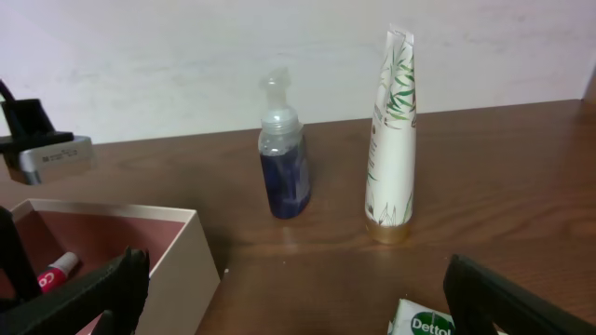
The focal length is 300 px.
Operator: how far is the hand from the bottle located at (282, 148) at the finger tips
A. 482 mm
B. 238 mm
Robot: B
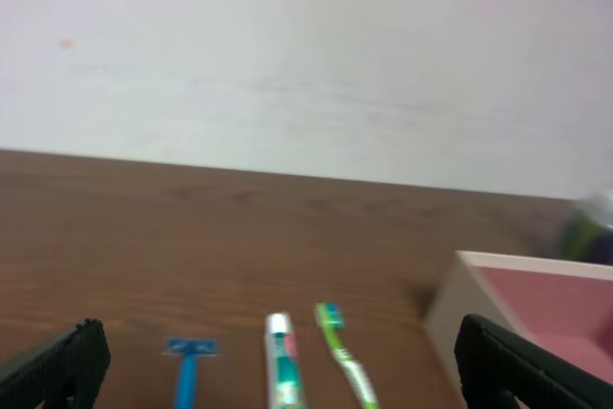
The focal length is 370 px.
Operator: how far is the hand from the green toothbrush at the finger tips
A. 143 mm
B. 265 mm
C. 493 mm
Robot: B
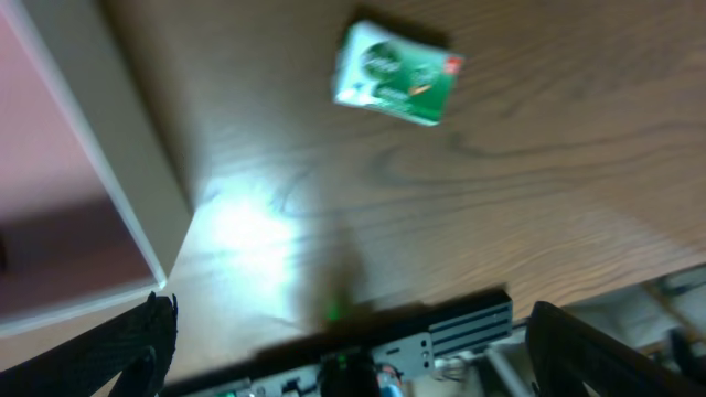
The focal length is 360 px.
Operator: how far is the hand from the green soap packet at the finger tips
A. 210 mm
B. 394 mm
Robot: A
